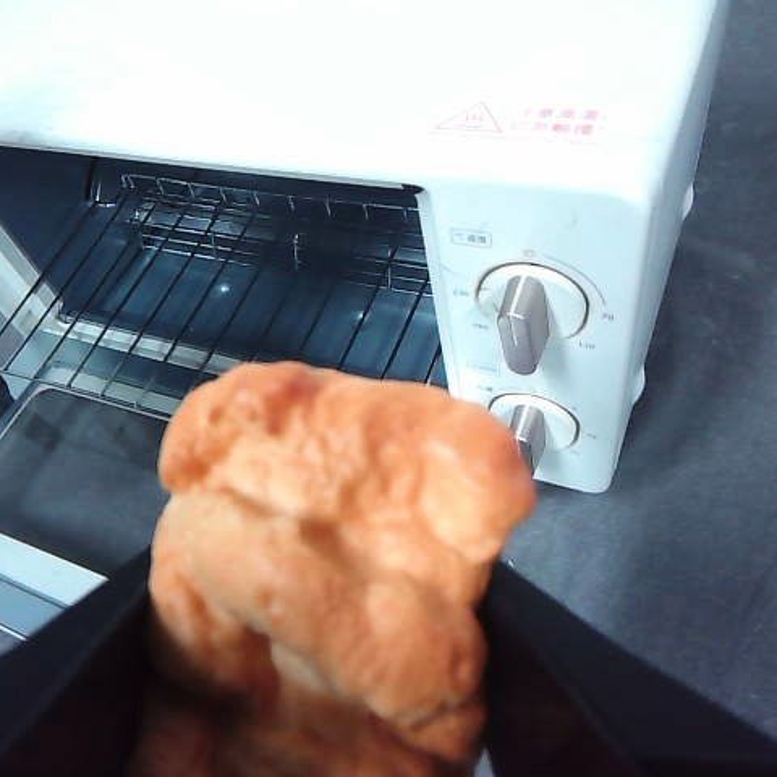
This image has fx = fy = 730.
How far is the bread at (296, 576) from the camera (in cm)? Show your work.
True span: about 4.5 cm
Edge pixels: (152, 564), (482, 592)
Apparent span = sqrt((482 - 152)^2 + (592 - 564)^2) = 331 px
Depth = focal length * true span / apparent span = 730 * 4.5 / 331 = 9.9 cm
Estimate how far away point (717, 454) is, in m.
0.359
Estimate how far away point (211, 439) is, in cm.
9.9
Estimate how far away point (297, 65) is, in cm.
27.0
